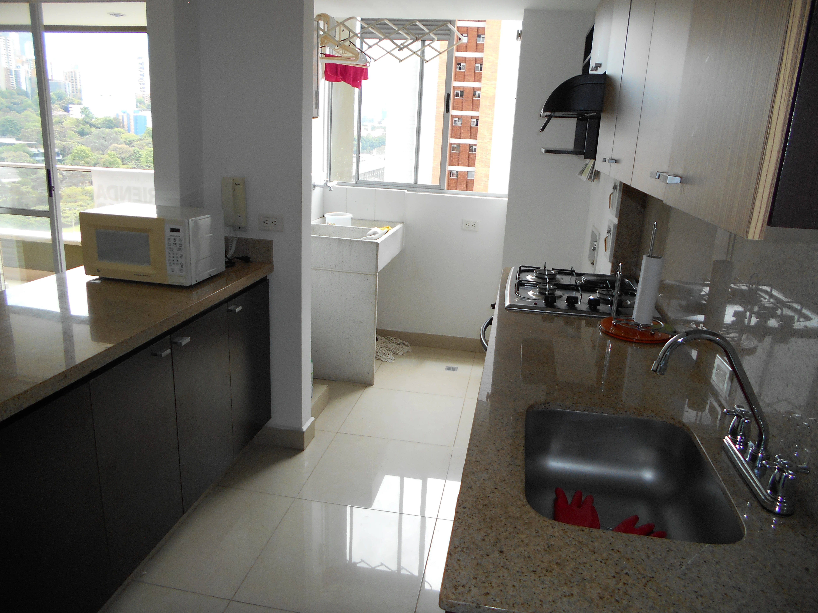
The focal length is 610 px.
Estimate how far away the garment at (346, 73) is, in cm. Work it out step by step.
Edge pixels: (324, 73), (368, 77)
Actual size ≈ 27.6 cm
Apparent size = √((368 - 324)² + (77 - 73)²) = 44 px
Depth = focal length · actual size / apparent size = 610 · 27.6 / 44 = 382.6 cm
